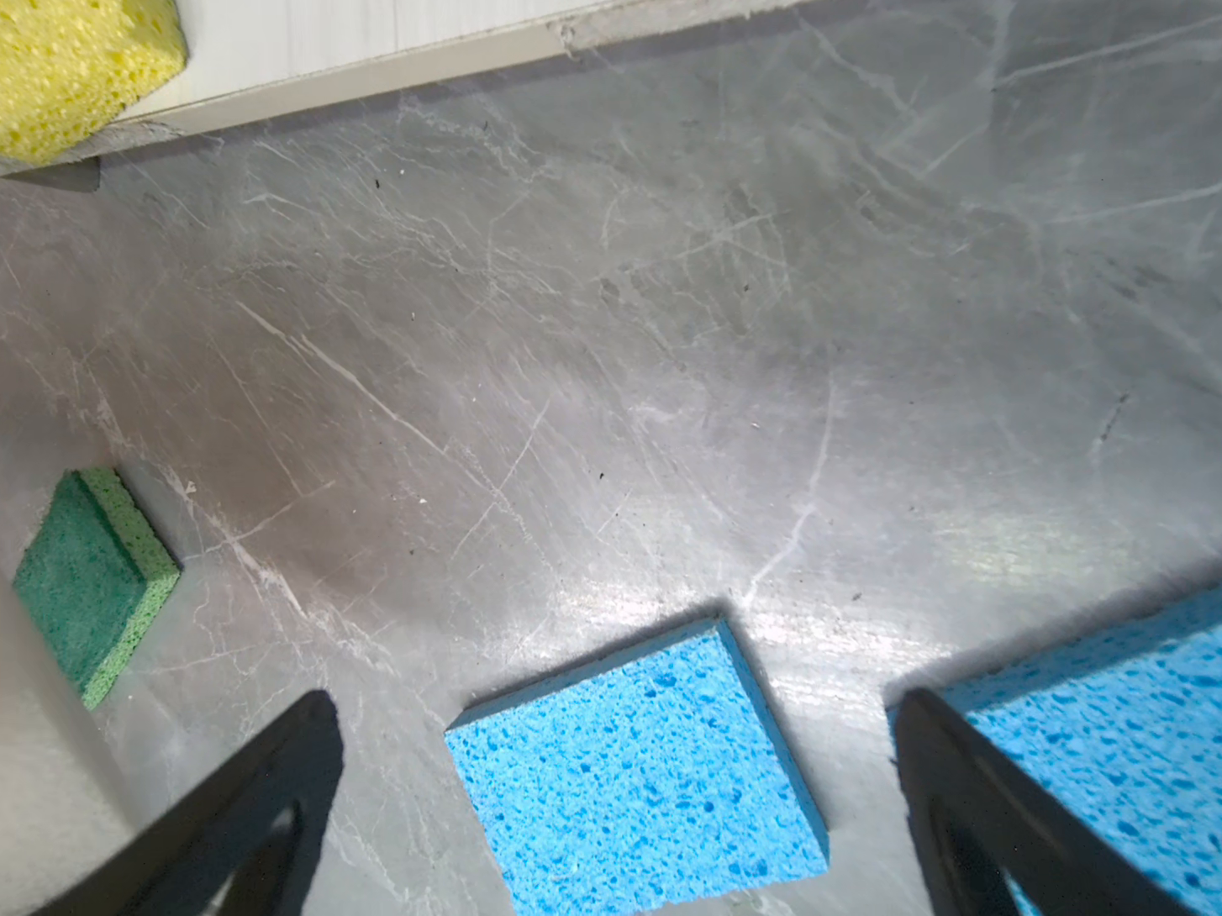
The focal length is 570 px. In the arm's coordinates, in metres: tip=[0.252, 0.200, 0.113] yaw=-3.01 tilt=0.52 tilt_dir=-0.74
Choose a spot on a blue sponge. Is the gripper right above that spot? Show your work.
Blue sponge: pixel (637, 792)
Spot straight below the gripper: (726, 538)
Error right in the picture ≈ -0.026 m
Error up in the picture ≈ -0.084 m
Picture right, in the arm's axes = (cos(yaw), sin(yaw)) = (cos(-3.01), sin(-3.01)) = (-0.991, -0.131)
Picture up, in the arm's axes = (-sin(yaw), cos(yaw)) = (0.131, -0.991)
Move = error right × picture right + error up × picture up = -0.026 × (-0.991, -0.131) + (-0.084) × (0.131, -0.991) = (0.015, 0.087) m
New position = tip + move = (0.252, 0.200) + (0.015, 0.087) = (0.267, 0.287) m
Length of the move = √(0.015² + 0.087²) = 0.088 m
Lined up (within 0.02 m)? 0.088 ≥ 0.02, so no
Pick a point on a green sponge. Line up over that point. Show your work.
Green sponge: pixel (99, 574)
Spot straight below the gripper: (726, 538)
Error right in the picture ≈ -0.301 m
Error up in the picture ≈ -0.045 m
Picture right, in the arm's axes = (cos(yaw), sin(yaw)) = (cos(-3.01), sin(-3.01)) = (-0.991, -0.131)
Picture up, in the arm's axes = (-sin(yaw), cos(yaw)) = (0.131, -0.991)
Move = error right × picture right + error up × picture up = -0.301 × (-0.991, -0.131) + (-0.045) × (0.131, -0.991) = (0.292, 0.084) m
New position = tip + move = (0.252, 0.200) + (0.292, 0.084) = (0.544, 0.284) m
Length of the move = √(0.292² + 0.084²) = 0.304 m
Lined up before the move (within 0.02 m)? 0.304 ≥ 0.02, so no
